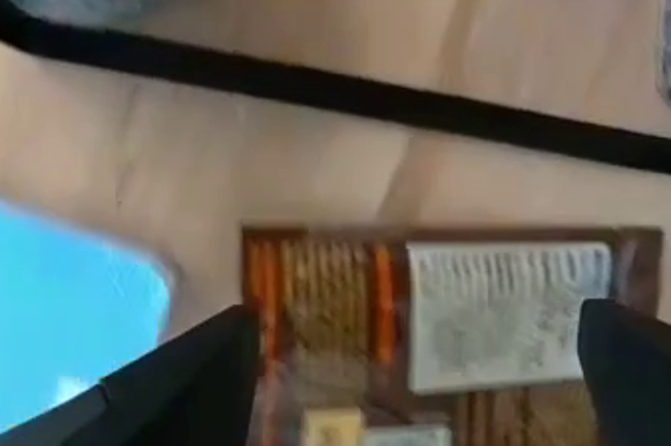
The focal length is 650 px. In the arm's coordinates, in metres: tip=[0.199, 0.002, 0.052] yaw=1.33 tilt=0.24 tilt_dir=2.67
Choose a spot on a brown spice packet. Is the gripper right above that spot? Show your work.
Brown spice packet: pixel (445, 347)
Spot straight below the gripper: (391, 261)
Gap right in the picture ≈ 0.015 m
Gap up in the picture ≈ -0.024 m
Picture right, in the arm's axes = (cos(yaw), sin(yaw)) = (cos(1.33), sin(1.33)) = (0.238, 0.971)
Picture up, in the arm's axes = (-sin(yaw), cos(yaw)) = (-0.971, 0.238)
Move = gap right * picture right + gap up * picture up = 0.015 * (0.238, 0.971) + (-0.024) * (-0.971, 0.238) = (0.027, 0.009) m
Goal = tip + move = (0.199, 0.002) + (0.027, 0.009) = (0.226, 0.011) m
Length of the move = sqrt(0.027^2 + 0.009^2) = 0.028 m
Lined up (within 0.02 m)? 0.028 >= 0.02, so no
